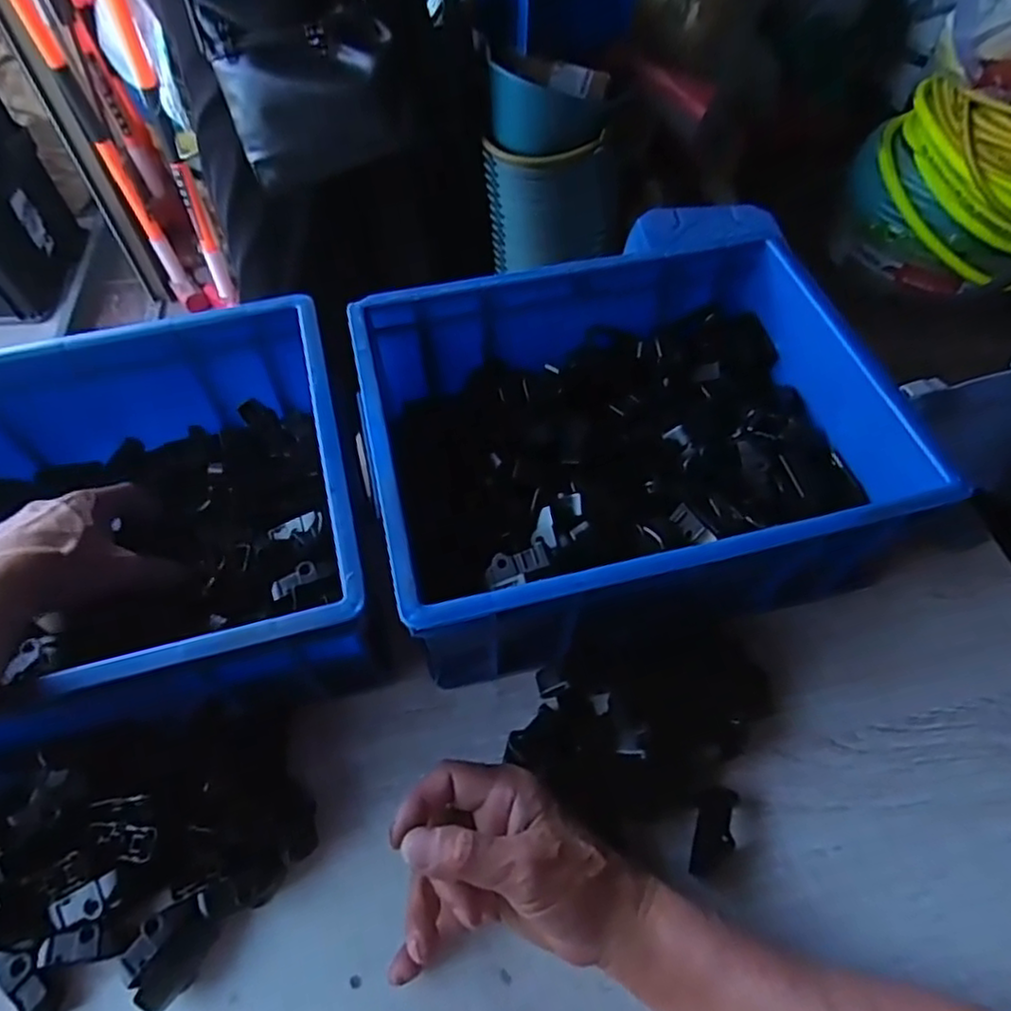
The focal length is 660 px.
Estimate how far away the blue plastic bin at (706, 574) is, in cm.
47.5
